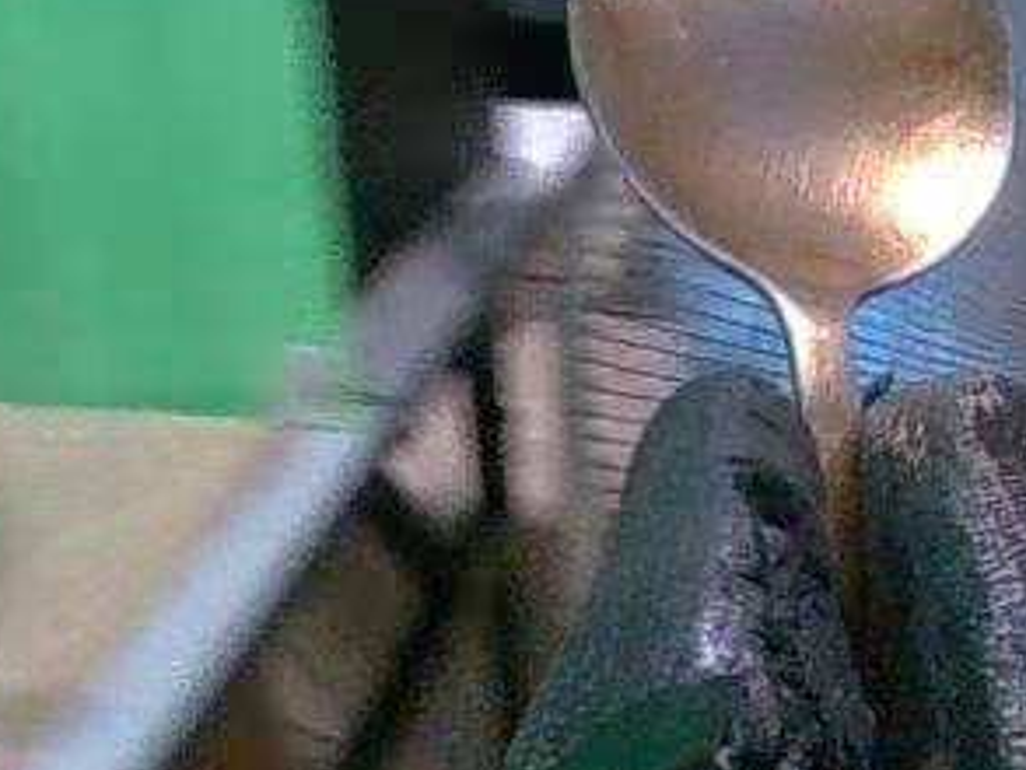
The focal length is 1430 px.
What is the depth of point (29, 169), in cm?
42.6
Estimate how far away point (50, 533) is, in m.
0.407
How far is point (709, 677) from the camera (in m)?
0.062
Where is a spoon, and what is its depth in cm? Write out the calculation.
Pixel: (786, 33)
Endpoints: (678, 229), (1006, 48)
Size in pixels = √((1006 - 678)² + (229 - 48)²) = 375 px
Physical size ≈ 3.5 cm
Distance = focal length × physical size / size in pixels = 1430 × 3.5 / 375 = 13.3 cm
